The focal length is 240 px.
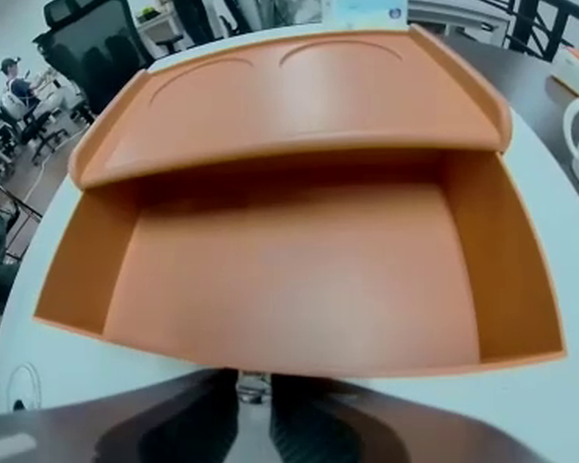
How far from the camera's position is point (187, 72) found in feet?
0.540

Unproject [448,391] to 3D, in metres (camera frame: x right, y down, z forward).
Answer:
(0.094, 0.088, 0.106)

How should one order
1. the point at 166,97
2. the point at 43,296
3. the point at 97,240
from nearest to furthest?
the point at 43,296
the point at 97,240
the point at 166,97

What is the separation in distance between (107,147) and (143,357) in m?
0.146

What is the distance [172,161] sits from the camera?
0.109 m

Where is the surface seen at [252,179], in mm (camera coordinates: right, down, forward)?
(-23, -33, 148)

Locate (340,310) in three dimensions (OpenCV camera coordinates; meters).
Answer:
(0.030, 0.046, 0.133)

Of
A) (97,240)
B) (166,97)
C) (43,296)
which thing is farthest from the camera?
(166,97)

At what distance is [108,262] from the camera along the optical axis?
0.398 feet

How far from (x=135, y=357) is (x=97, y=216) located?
0.098 metres

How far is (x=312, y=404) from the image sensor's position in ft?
0.214

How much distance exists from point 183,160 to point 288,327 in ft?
0.352

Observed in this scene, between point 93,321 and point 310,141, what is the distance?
0.491 feet

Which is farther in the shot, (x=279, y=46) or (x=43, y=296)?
(x=279, y=46)

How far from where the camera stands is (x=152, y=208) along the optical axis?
0.148m

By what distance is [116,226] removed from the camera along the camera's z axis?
0.131 m

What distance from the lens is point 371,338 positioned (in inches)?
4.94

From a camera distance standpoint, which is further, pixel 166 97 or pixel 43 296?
pixel 166 97

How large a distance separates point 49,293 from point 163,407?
93 mm

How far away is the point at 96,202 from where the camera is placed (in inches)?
4.73

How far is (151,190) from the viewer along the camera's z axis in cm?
15.6
